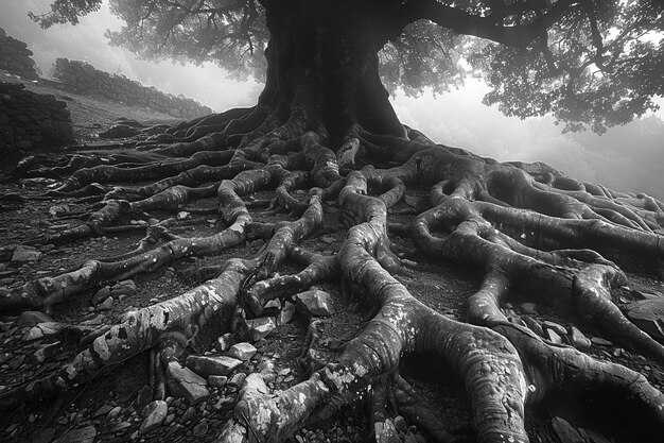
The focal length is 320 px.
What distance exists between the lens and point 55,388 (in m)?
1.81

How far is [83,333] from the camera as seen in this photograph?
2166 mm

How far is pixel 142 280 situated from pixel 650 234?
5.49 m

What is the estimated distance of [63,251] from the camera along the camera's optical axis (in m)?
3.42

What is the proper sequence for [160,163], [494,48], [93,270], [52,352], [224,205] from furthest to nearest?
[494,48]
[160,163]
[224,205]
[93,270]
[52,352]

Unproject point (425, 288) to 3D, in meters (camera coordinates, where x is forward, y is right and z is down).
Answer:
(3.19, 0.93, 0.66)

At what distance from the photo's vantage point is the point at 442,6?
785 centimetres

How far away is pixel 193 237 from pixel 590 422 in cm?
390

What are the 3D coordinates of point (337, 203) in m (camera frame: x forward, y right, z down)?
(5.00, 0.09, -0.28)

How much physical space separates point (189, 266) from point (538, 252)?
11.8 ft

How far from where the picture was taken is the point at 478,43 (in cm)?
1552

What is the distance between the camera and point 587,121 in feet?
32.8

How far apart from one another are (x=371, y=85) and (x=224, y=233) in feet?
19.6

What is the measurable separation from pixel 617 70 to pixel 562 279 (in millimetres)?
8580

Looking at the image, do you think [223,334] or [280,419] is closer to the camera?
[280,419]

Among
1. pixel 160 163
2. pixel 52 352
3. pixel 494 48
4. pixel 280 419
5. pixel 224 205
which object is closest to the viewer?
pixel 280 419

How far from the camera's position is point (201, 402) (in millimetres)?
1842

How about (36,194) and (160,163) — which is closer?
(36,194)

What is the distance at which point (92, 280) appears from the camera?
2748 mm

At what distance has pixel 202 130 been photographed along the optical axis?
841 centimetres

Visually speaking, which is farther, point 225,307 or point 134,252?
point 134,252

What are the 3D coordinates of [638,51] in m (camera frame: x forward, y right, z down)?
(7.98, 7.57, -4.20)

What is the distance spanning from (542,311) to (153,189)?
5256 mm
